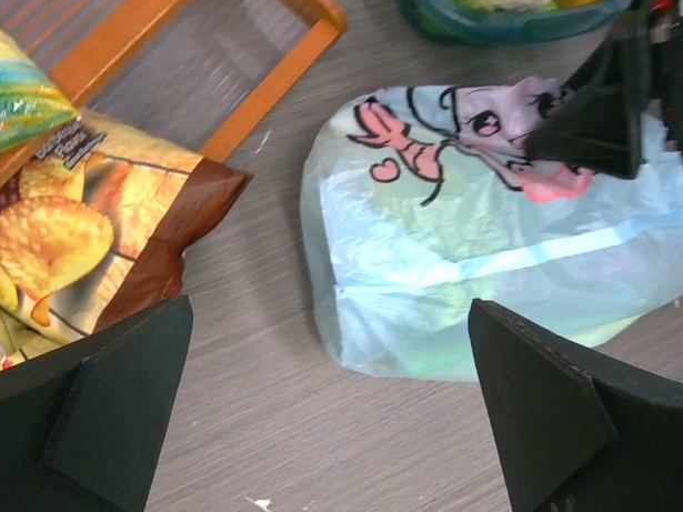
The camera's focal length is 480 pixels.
Which vertical line of a 3x3 composition grid lies closer to the light-blue plastic bag at [447, 222]: right or left?
1: right 2: left
1
Starting from the middle of the photo, should the arm slide right or left to touch the light-blue plastic bag at [447, 222]?
1: right 2: left
1
